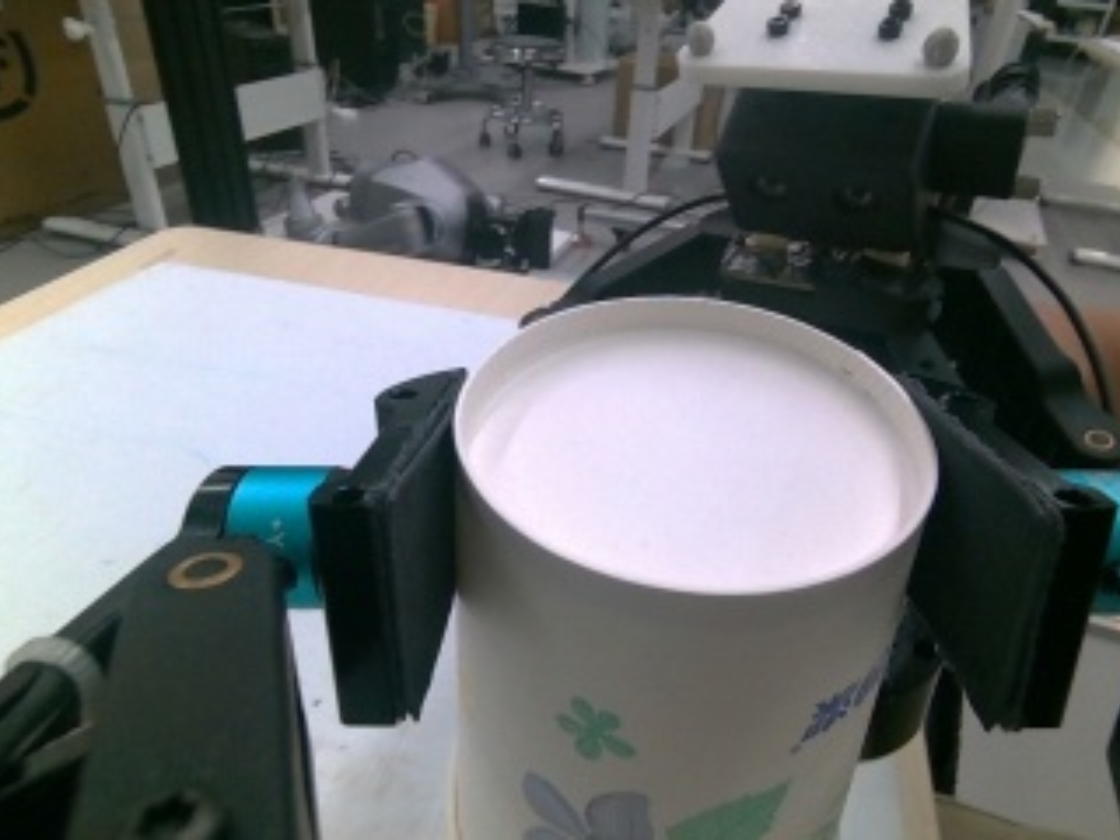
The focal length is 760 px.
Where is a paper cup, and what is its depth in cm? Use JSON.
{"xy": [694, 446], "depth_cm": 9.1}
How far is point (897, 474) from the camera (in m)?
0.09
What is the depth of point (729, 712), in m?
0.08
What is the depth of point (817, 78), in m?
0.14
